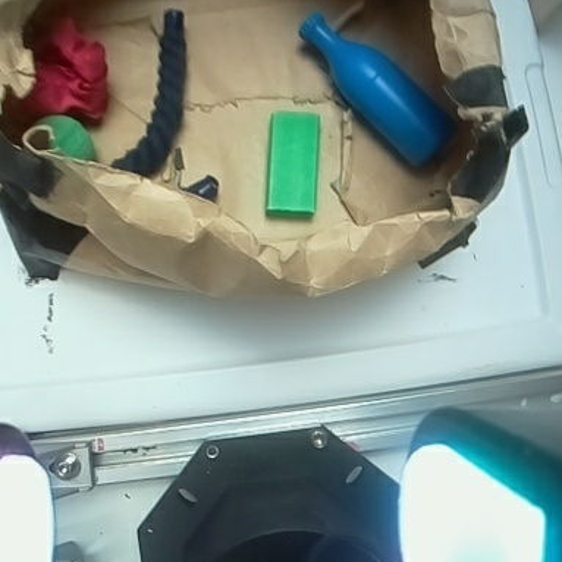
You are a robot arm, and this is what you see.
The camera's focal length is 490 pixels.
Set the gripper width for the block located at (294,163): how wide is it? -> 1.2 inches
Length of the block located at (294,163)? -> 2.5 inches
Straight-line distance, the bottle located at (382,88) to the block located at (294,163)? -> 2.5 inches
